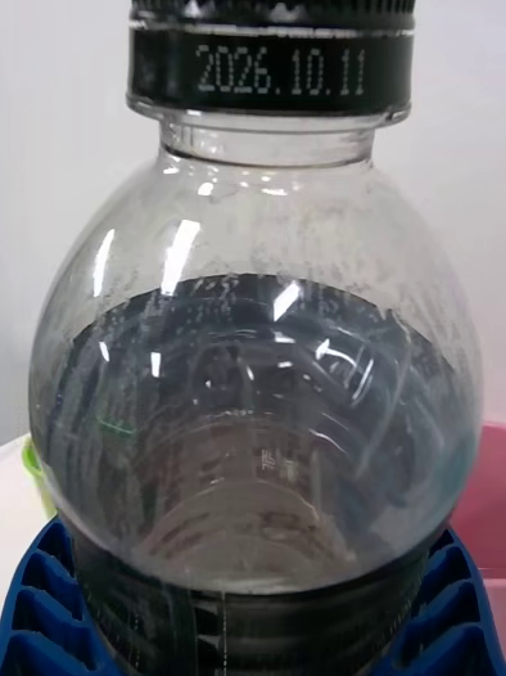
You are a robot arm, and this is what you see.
What distance is the surface at (x=444, y=12) from the camera at in cm? Leave out the unit.
=> 31.4
What distance is the surface at (x=389, y=142) from the camera at in cm? Leave out the unit.
=> 36.5
What distance is the surface at (x=82, y=185) from the camera at in cm? Leave out the unit.
=> 65.0
What distance is the surface at (x=77, y=19) from the camera at in cm? Leave out the unit.
=> 54.9
What distance is the surface at (x=497, y=605) from the camera at in cm? Leave out the unit.
=> 25.9
What distance is the surface at (x=67, y=27) from the camera at in cm? Leave out the unit.
=> 56.4
Measure how far the surface at (x=77, y=19) and the surface at (x=497, y=605) are from each other. Give it in cm. Leave out the unit.
=> 65.7
